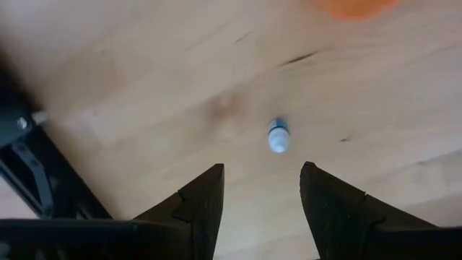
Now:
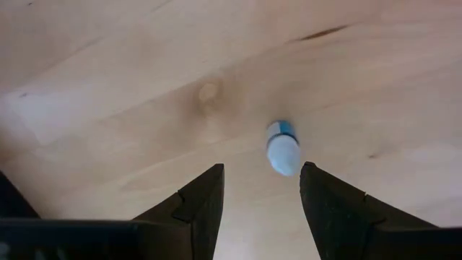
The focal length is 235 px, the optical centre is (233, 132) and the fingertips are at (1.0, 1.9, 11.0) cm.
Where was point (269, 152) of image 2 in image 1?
[269, 140]
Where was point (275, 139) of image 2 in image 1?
[272, 131]
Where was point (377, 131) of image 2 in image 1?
[347, 121]
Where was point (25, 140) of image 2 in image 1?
[93, 145]
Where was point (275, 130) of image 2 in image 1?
[273, 124]
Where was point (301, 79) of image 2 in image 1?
[289, 88]
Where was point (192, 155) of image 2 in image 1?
[213, 148]
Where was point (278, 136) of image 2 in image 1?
[274, 128]
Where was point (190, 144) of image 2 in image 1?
[212, 140]
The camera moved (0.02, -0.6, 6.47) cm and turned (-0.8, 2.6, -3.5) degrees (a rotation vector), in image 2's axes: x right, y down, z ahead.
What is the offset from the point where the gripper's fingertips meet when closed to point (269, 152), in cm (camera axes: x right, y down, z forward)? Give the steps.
Same point in image 1: (269, 140)
Lens distortion: small
Without the rotation = (269, 140) rotated by (0.8, -2.6, 3.5) degrees = (258, 139)
Disparity in y = 139 - 152 = -13 px
Pixels from centre = 139 - 132 = 7 px
Depth = (focal length * move down - pixels from centre * move ahead) / disparity = (235 * (-0.6) - 7 * 6.47) / (-13) = (-141 - 45.29) / (-13) = -186.29 / (-13) = 14.3 cm
Right of the camera = (x - centre x) * depth / focal length = (269 - 233) * 14.3 / 235 = 2.2 cm
Down from the camera = (y - centre y) * depth / focal length = (152 - 132) * 14.3 / 235 = 1.2 cm
From the fingertips = (right, down, depth) - fingertips = (2.2, 1.2, 14.3) - (1.0, 1.9, 11.0) = (1.2, -0.7, 3.3) cm
Between the fingers? no
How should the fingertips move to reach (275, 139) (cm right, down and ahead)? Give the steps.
Same point in image 1: (272, 131)
Lens distortion: small
Without the rotation = (272, 131) rotated by (0.8, -2.6, 3.5) degrees = (261, 130)
Disparity in x = 261 - 275 = -14 px
Pixels from centre = 261 - 233 = 28 px
Depth = (focal length * move right - pixels from centre * move ahead) / disparity = (235 * 0.02 - 28 * 6.47) / (-14) = (4.7 - 181.16) / (-14) = -176.46 / (-14) = 12.6 cm
Right of the camera = (x - centre x) * depth / focal length = (275 - 233) * 12.6 / 235 = 2.3 cm
Down from the camera = (y - centre y) * depth / focal length = (139 - 132) * 12.6 / 235 = 0.4 cm
From the fingertips = (right, down, depth) - fingertips = (2.3, 0.4, 12.6) - (1.0, 1.9, 11.0) = (1.3, -1.5, 1.6) cm
Between the fingers? no
